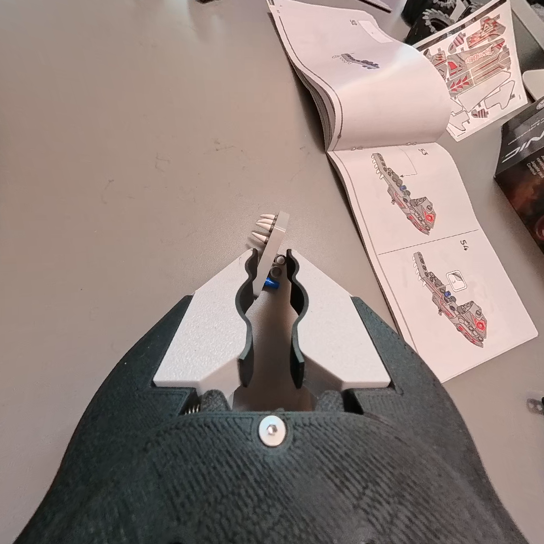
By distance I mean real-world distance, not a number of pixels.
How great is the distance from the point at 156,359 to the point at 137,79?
215 millimetres

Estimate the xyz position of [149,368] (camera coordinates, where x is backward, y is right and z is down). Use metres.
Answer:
(-0.066, -0.036, 0.028)

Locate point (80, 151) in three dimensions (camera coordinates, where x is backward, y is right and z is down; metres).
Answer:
(-0.149, -0.125, -0.079)

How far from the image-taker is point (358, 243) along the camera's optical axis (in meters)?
0.178

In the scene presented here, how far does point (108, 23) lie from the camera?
0.602 feet

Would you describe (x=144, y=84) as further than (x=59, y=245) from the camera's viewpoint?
Yes

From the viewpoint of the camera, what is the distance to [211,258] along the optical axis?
0.489 feet

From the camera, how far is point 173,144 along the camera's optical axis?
0.545 ft

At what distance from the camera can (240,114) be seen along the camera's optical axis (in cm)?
18.7

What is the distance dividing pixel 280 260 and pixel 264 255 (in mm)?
21

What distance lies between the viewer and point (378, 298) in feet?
0.552

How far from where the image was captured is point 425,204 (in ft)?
0.661

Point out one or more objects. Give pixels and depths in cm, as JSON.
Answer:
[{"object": "sticker sheet", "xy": [486, 59], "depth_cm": 25.0}, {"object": "grey table", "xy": [117, 147], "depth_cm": 15.6}, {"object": "black box", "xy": [524, 165], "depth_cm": 21.3}, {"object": "open instruction booklet", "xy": [412, 235], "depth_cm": 19.0}, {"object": "grey lego assembly", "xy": [275, 235], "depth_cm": 14.1}]

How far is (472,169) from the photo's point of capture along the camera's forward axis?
23.2 cm

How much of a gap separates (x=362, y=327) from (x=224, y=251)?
0.102 metres

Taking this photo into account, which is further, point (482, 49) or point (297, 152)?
point (482, 49)

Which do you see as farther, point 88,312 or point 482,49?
point 482,49

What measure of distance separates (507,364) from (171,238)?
26.3 cm
